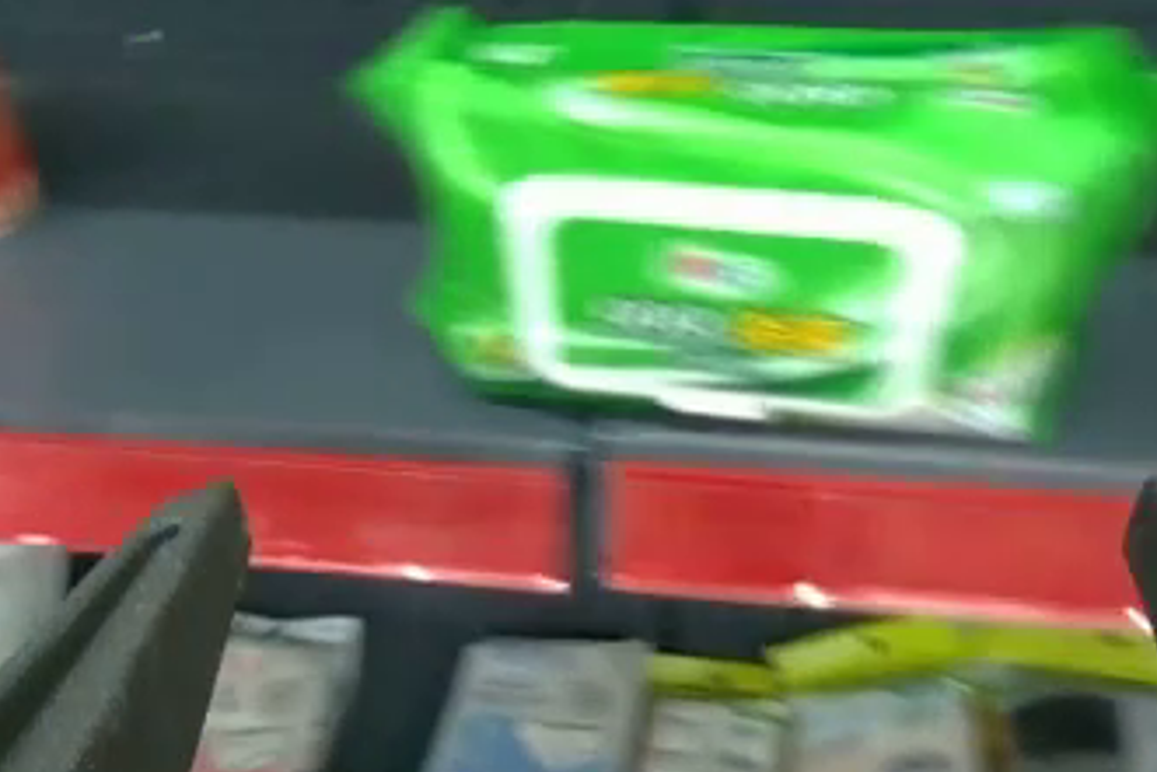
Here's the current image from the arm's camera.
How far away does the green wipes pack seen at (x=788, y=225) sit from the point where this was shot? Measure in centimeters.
It's about 29.7 cm away.
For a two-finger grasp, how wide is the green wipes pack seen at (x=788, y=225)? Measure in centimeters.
It measures about 10.8 cm.
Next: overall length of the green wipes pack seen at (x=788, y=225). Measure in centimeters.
18.5 cm, roughly.
